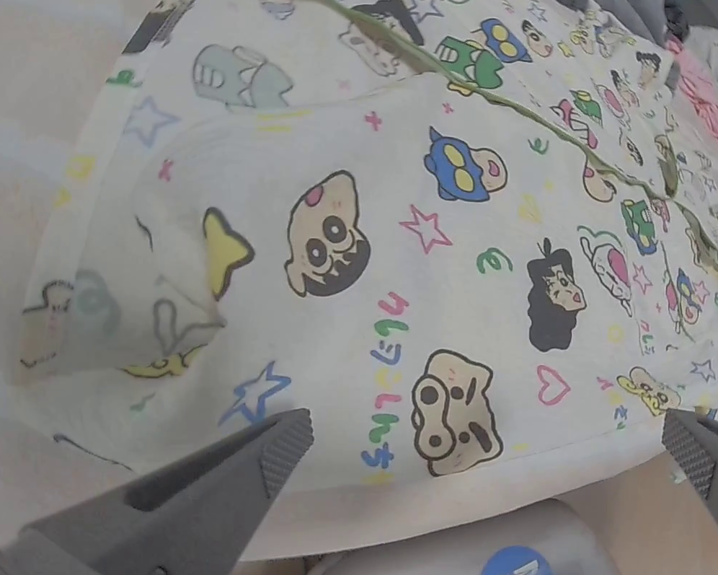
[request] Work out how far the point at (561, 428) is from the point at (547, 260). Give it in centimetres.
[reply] 8.9 centimetres.
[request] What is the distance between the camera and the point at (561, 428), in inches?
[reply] 6.2 inches.
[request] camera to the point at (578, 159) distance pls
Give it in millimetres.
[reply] 217 millimetres.
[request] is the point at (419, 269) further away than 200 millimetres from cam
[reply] Nope.
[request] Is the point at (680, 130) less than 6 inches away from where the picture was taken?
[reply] Nope.
